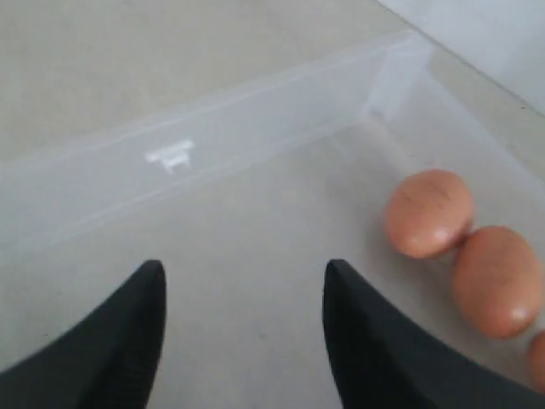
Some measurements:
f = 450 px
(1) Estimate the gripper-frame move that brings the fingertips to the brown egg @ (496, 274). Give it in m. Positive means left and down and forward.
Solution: [-0.123, 0.054, 0.090]
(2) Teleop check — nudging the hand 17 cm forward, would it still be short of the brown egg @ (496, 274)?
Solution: No.
